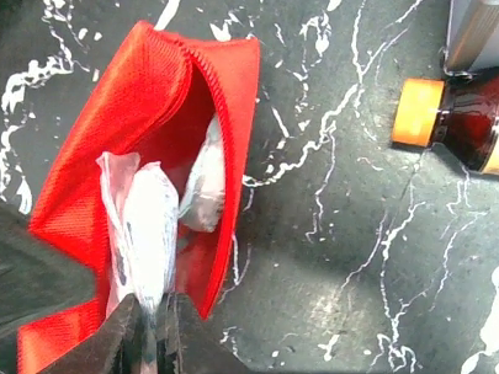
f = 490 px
### What's the span of the orange cap along its longest direction? A rough figure will do. Reply in plain English.
It comes to about 27mm.

### I want the one farther from the camera, the orange cap or the plastic bag near (205,193). Reply in plain English.
the orange cap

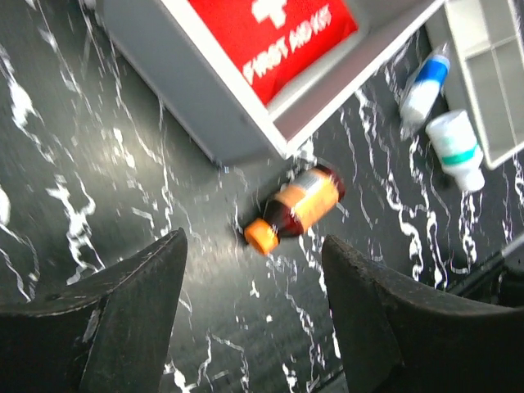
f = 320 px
### What's the span of the bottle near (295,208) along its longest direction? A rough figure will do. Reply in plain English.
It comes to about 102mm.

